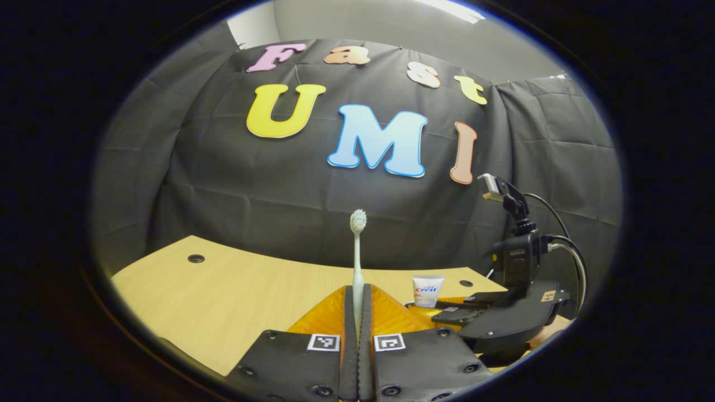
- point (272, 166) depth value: 65.0 centimetres.
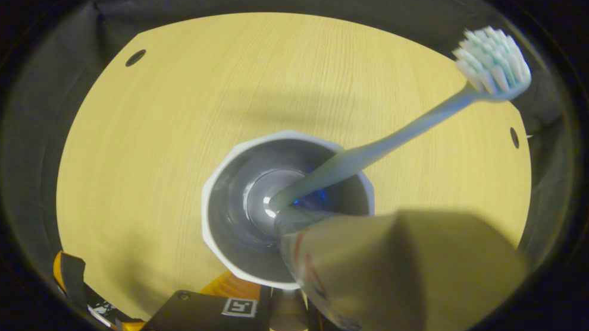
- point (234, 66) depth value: 20.9 centimetres.
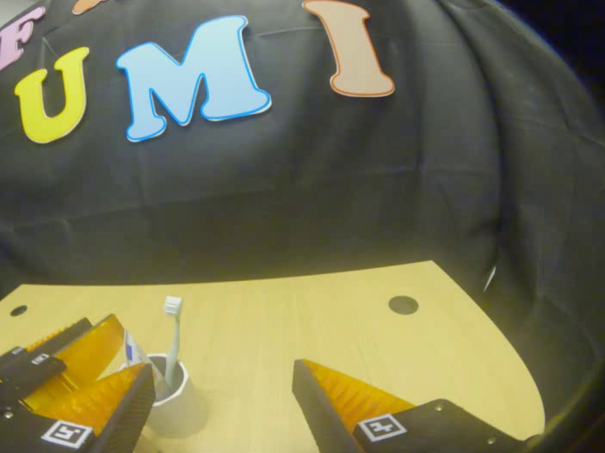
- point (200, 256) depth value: 59.9 centimetres.
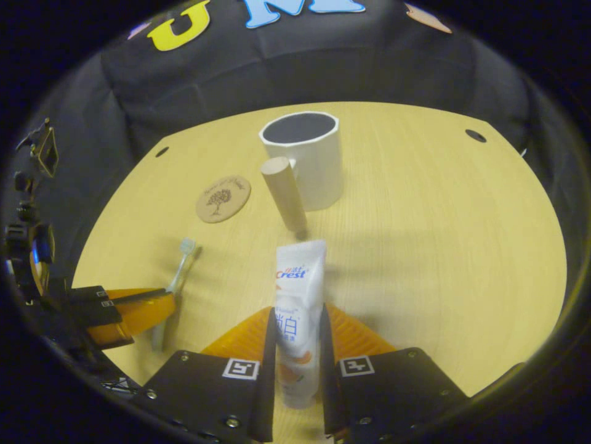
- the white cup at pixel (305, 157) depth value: 15.6 centimetres.
